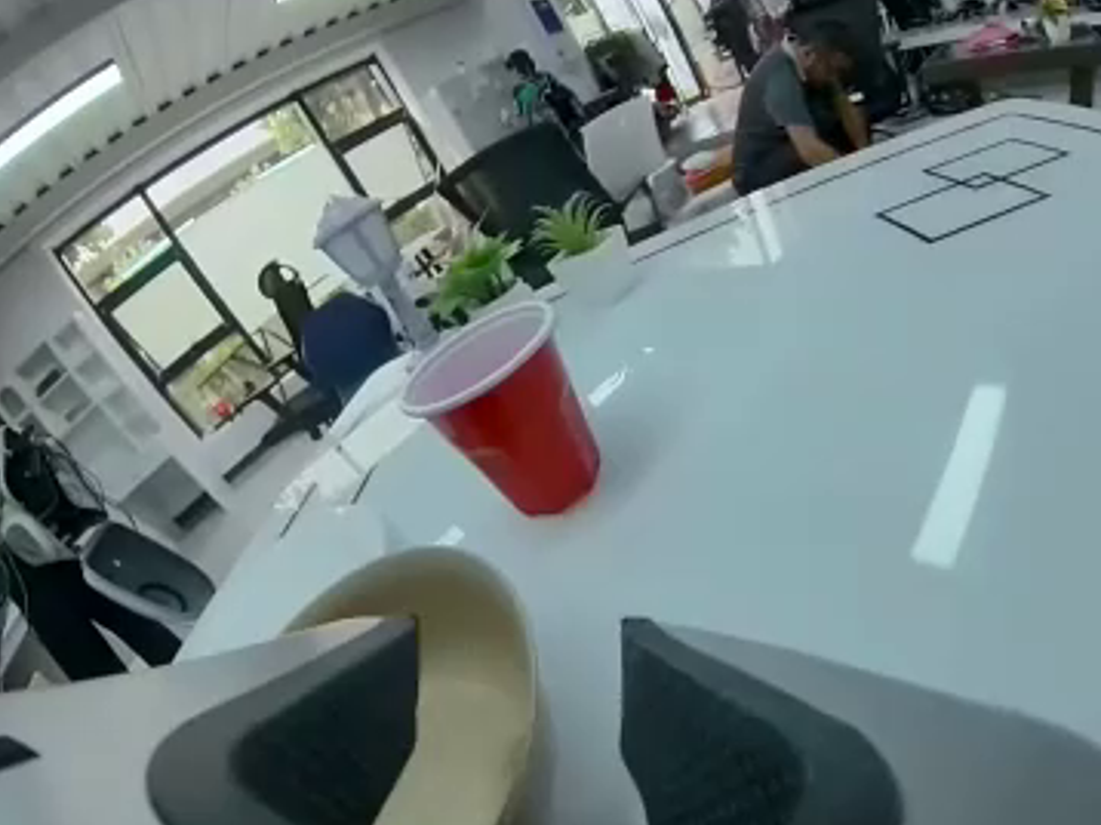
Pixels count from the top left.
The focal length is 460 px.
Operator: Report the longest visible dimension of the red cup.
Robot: about 3.6 in
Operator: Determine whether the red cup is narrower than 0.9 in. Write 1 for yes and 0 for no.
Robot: 0
